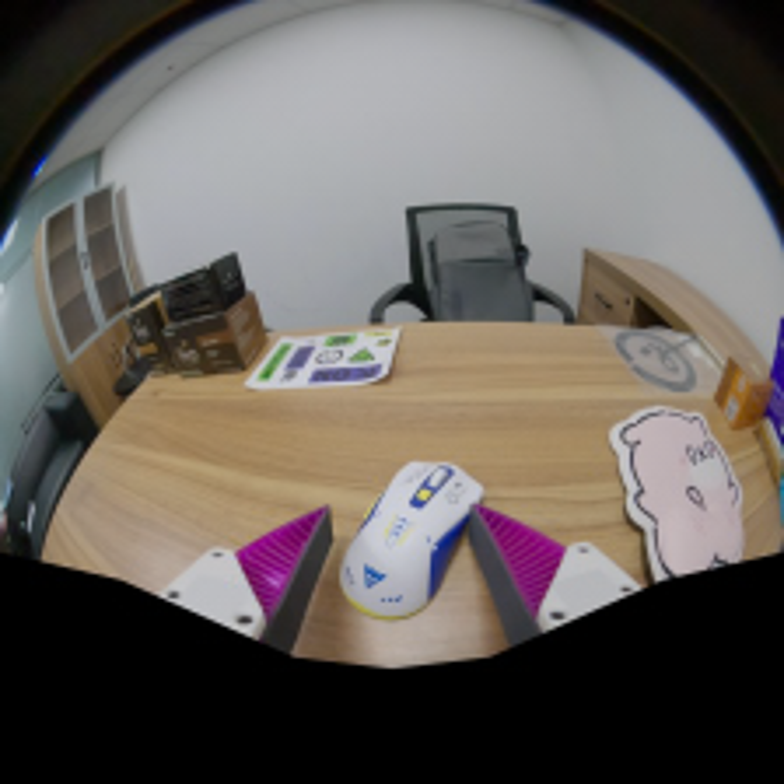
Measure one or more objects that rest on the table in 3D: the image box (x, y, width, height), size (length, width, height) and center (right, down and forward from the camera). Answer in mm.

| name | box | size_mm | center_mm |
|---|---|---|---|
| white computer mouse | [340, 462, 143, 158] | [101, 54, 47] | [11, 92, 172] |

